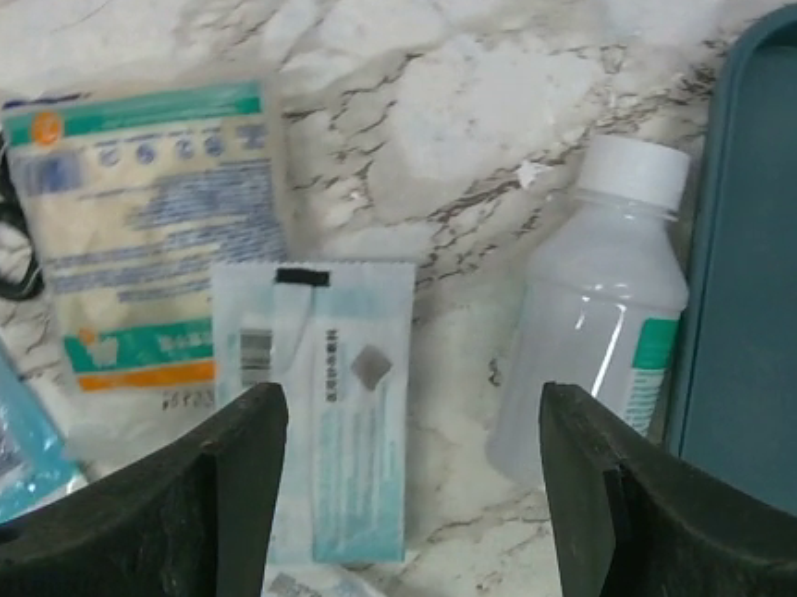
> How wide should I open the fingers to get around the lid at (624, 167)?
1.6 cm.
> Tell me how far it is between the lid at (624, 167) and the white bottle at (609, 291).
3.3 cm.
